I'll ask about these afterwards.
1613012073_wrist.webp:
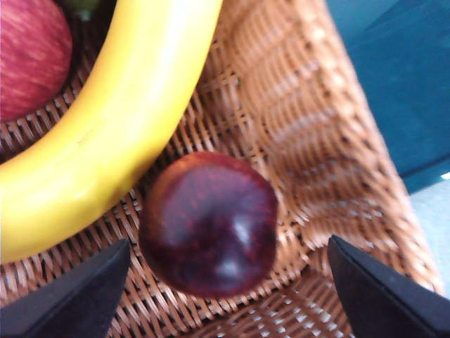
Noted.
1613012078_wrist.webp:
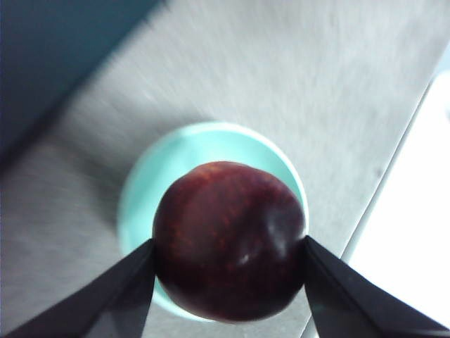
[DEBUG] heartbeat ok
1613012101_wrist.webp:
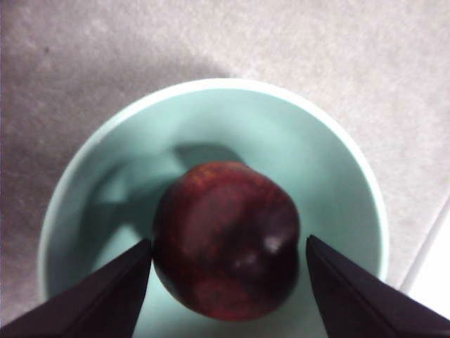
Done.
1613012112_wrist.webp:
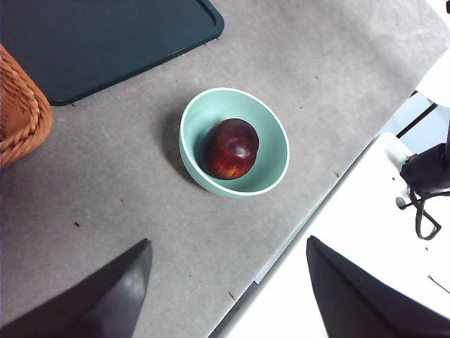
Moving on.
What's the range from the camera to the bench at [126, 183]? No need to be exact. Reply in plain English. The bench at [126, 183] sits about 31cm away.
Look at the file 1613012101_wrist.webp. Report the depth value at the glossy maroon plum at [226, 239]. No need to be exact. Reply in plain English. Estimated at 10cm.
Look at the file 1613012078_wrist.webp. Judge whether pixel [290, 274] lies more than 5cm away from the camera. Yes.
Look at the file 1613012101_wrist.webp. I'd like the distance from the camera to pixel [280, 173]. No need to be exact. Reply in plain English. Depth: 15cm.
